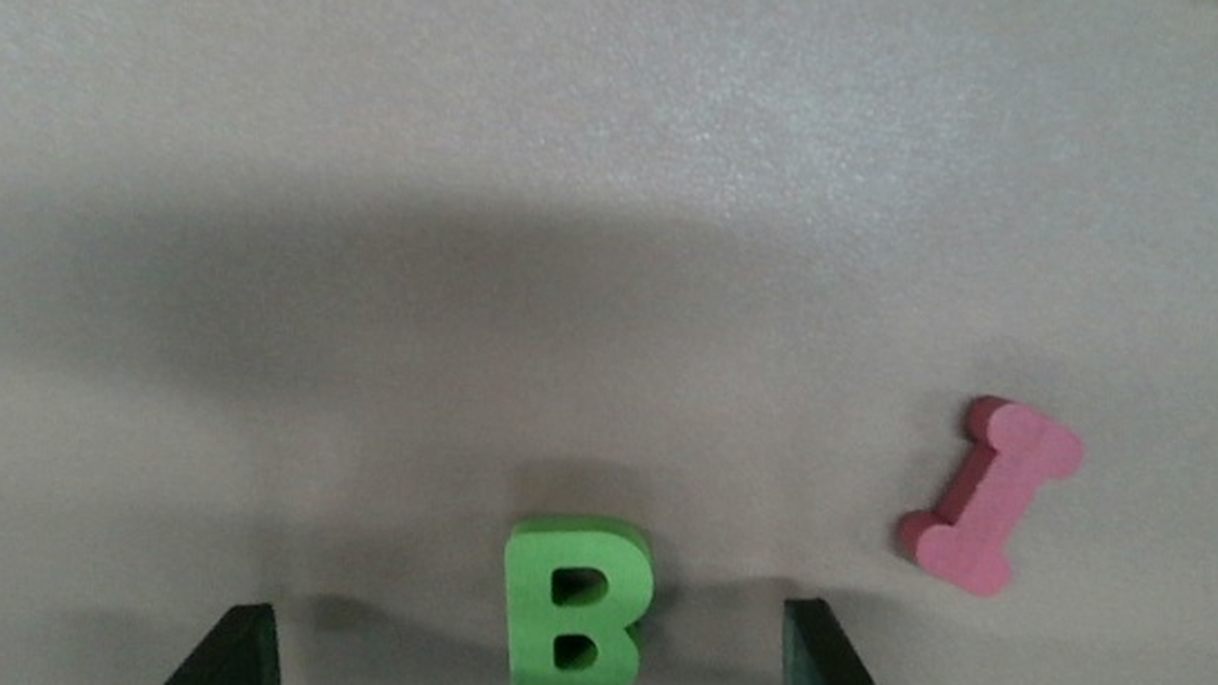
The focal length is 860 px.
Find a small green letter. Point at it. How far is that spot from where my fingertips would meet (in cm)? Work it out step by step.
Where the fingertips would meet: at (532, 617), depth ≈ 16.4 cm
Small green letter: at (576, 568), depth ≈ 14.9 cm
Ahead = object depth − fingertip depth = 14.9 − 16.4 = -1.5 cm
Right of the fingertips ≈ 0.9 cm
Down from the fingertips ≈ -1.4 cm
Straight-line distance = √(ahead² + right² + down²) = √((-1.5)² + 0.9² + (-1.4)²) = 2.2 cm
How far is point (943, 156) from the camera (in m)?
0.14
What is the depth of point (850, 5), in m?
0.14
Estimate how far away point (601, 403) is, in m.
0.15
